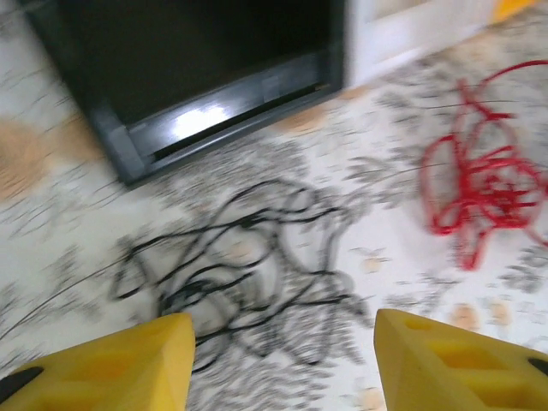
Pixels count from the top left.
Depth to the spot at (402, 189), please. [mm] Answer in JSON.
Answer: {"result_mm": 202}
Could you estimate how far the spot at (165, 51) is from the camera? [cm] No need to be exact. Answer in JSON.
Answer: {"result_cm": 18}
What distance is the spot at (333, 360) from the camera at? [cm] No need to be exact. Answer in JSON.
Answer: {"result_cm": 17}
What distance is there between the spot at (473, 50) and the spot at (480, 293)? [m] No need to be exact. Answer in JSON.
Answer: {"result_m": 0.18}
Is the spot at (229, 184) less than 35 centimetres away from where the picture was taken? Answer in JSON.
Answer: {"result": true}
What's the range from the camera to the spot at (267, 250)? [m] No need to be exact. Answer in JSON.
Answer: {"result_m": 0.17}
